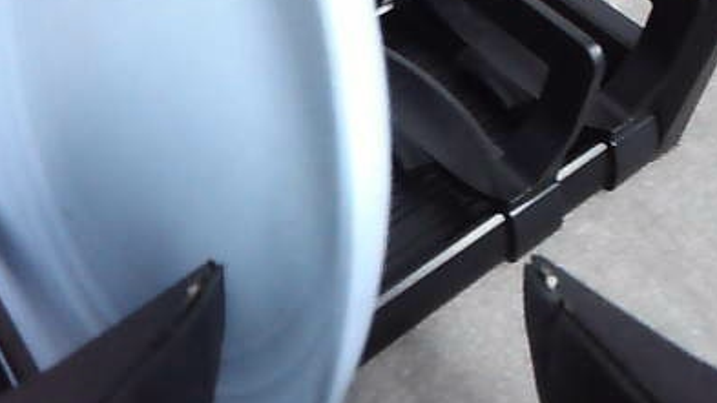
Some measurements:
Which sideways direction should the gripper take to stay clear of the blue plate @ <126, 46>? Right
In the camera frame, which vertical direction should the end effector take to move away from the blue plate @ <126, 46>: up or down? Down
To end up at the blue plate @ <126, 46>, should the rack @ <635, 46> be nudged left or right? Left
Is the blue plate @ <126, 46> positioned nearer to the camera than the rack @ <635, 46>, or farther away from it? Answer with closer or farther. Closer
